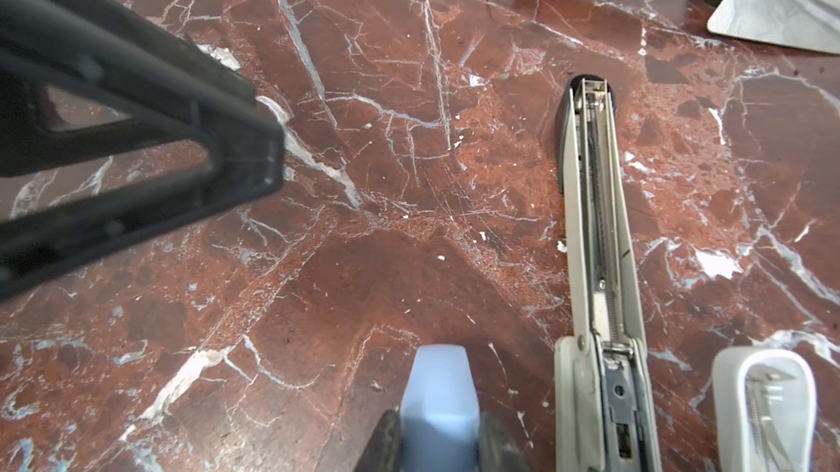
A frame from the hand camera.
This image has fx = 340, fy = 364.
[request] To make the small blue stapler located at (437, 388) as far from the camera as the long grey stapler located at (596, 218), which way would the small blue stapler located at (437, 388) need to move, away from the camera or toward the camera?
A) toward the camera B) away from the camera
[reply] B)
[request] If this picture were rotated 180 degrees, would the long grey stapler located at (596, 218) end up to the left or right of the small blue stapler located at (437, 388)?
A) left B) right
[reply] A)
[request] If a cord tied at the lens exactly reached the long grey stapler located at (596, 218), would it be too short for the small blue stapler located at (437, 388)?
A) no B) yes
[reply] A)
[request] Which way would you flick the long grey stapler located at (596, 218), left or right from the camera's view, to shrink its gap to the small blue stapler located at (437, 388)?
A) left B) right
[reply] A)
